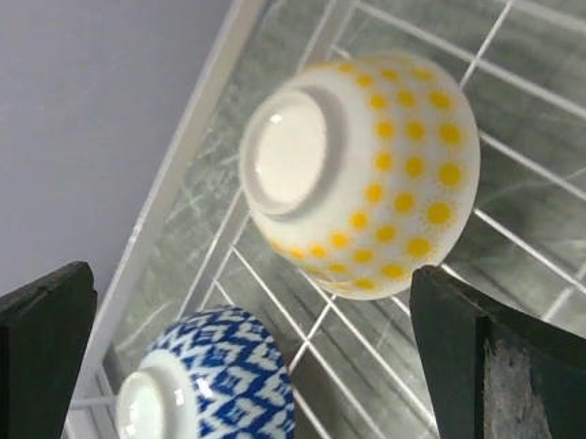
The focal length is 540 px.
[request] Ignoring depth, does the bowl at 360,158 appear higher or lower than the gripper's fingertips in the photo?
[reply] higher
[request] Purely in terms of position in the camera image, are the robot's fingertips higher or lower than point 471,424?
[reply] higher
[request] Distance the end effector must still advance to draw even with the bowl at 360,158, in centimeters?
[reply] 6.6 cm
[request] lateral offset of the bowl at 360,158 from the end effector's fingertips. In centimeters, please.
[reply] 3.7 cm to the right
